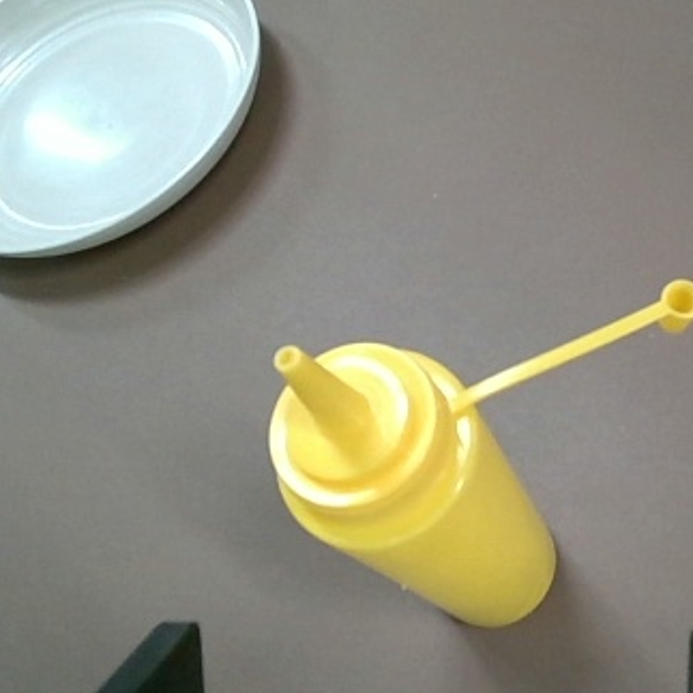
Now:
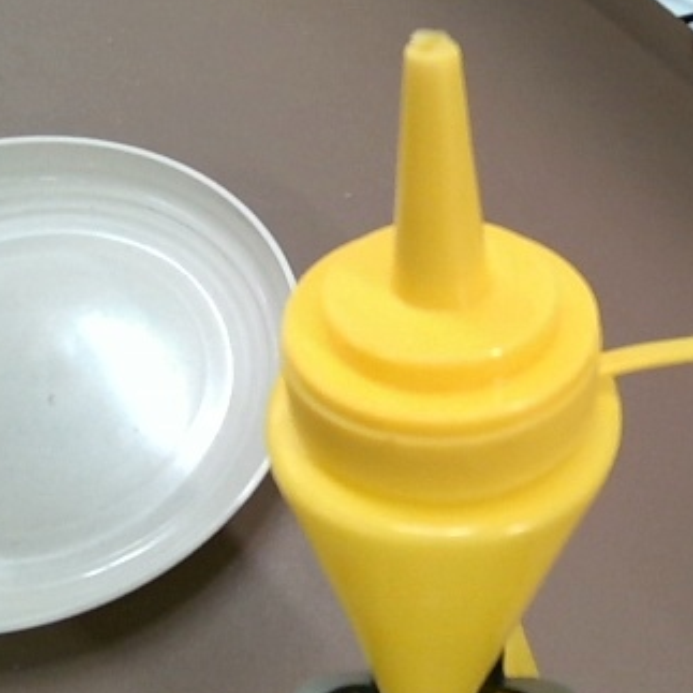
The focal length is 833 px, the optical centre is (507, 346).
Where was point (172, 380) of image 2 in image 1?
[187, 90]
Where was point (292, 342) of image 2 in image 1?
moved
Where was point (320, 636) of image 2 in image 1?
[320, 211]
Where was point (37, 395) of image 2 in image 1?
[103, 128]
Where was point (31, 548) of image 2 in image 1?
[116, 208]
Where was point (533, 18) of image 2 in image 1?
out of view
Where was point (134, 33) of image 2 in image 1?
out of view
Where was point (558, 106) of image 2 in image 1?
out of view
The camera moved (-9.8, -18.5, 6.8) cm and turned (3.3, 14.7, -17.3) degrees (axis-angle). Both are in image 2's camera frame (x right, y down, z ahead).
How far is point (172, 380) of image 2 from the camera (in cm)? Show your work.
Same point in image 1: (187, 90)
Lens distortion: small
Without the rotation = (187, 90) rotated by (-3.3, -14.7, 17.3) degrees = (23, -15)
Disparity in y = -15 - 380 = -395 px
Pixels from centre = -15 - 346 = -361 px
Depth = (focal length * move down - pixels from centre * move ahead) / disparity = (833 * (-18.5) - (-361) * 6.8) / (-395) = (-15410.5 - (-2454.8)) / (-395) = -12955.7 / (-395) = 32.8 cm
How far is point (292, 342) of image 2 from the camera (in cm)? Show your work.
Same point in image 1: it moved, so can't triangulate
Depth: about 9.4 cm
